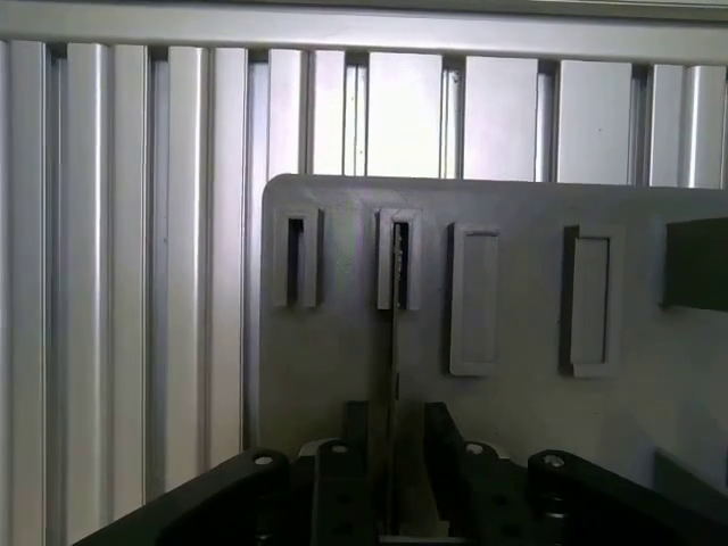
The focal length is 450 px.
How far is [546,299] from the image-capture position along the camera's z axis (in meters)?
0.177

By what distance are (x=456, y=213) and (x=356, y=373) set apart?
2.93 inches

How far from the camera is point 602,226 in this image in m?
0.169

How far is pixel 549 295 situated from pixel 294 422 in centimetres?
11.4

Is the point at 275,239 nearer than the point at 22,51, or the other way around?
the point at 275,239

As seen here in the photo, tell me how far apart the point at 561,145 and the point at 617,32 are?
53 mm

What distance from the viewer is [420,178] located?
18.3 centimetres

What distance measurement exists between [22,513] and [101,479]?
35mm

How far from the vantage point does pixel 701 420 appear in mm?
182

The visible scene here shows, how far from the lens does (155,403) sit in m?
0.185

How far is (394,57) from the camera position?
0.182 meters

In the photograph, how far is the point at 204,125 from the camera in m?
0.181

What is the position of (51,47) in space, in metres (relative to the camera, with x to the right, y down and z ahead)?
(-0.126, -0.094, 0.179)

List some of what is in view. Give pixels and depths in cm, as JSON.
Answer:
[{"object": "grey holder", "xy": [512, 410], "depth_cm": 17.9}]

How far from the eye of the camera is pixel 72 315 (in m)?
0.181

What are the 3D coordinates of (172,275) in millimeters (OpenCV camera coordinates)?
(-78, -1, 182)

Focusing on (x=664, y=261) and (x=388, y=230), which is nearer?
(x=388, y=230)
